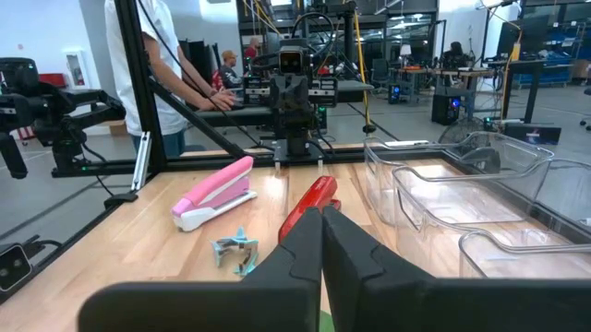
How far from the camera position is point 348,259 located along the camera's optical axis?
0.230ft

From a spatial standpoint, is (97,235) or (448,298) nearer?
(448,298)

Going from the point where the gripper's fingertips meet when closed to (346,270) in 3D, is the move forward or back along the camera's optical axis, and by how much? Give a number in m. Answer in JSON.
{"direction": "back", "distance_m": 0.038}

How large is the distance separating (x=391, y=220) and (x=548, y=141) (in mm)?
4220

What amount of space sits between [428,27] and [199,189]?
6.419 meters

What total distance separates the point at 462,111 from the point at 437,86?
61.8 centimetres

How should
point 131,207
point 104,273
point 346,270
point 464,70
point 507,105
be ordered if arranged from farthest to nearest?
point 464,70 > point 507,105 > point 131,207 > point 104,273 > point 346,270

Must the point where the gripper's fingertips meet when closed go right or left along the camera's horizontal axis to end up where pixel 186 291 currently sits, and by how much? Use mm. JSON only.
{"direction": "left", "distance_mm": 23}

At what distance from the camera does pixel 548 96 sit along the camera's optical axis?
5.467 m

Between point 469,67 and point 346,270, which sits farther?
point 469,67

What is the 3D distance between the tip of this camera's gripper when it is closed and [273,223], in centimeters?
39.5

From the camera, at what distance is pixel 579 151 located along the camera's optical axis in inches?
126.51

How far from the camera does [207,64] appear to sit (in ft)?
19.021

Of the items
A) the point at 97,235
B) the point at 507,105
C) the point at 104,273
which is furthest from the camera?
the point at 507,105

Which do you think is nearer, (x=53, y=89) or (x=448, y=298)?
(x=448, y=298)

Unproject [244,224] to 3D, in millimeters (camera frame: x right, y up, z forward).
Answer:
(-81, -93, 496)

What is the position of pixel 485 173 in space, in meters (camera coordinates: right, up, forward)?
(0.397, -0.011, 0.615)

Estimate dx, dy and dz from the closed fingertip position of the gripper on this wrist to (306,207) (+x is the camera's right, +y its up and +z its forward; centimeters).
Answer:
(0.8, -3.6, 32.0)

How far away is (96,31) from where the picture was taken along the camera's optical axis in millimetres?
4867

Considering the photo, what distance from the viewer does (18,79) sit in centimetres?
63.8

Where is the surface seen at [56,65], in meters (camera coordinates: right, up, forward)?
(-3.946, 1.718, 4.949)

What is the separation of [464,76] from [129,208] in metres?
5.246

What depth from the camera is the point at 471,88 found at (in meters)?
4.621

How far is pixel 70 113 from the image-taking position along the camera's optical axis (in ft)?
2.474

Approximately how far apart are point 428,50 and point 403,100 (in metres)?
1.131

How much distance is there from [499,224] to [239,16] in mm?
6013

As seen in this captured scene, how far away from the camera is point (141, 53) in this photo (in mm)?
676
